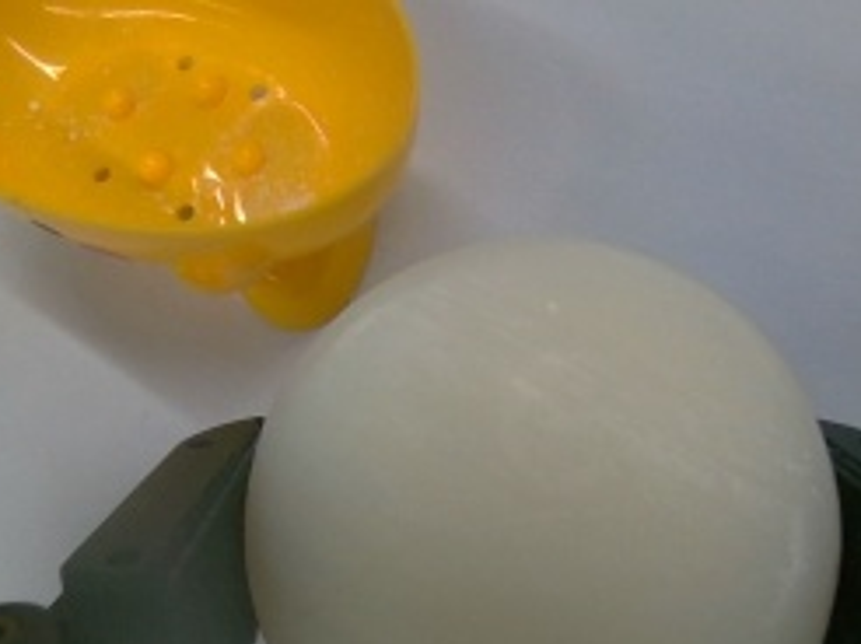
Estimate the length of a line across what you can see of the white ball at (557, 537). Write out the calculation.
Physical span ≈ 6.2 cm
Endpoints: (250, 537), (838, 537)
Apparent span = 838 - 250 = 588 px
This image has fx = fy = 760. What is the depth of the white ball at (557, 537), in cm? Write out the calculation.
Distance = focal length × physical span / apparent span = 760 × 6.2 / 588 = 8.0 cm
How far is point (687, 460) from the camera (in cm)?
7.5
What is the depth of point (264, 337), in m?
0.178
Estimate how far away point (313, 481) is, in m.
0.079
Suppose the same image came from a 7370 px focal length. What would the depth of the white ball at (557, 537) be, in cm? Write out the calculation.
Distance = focal length × physical span / apparent span = 7370 × 6.2 / 588 = 77.7 cm
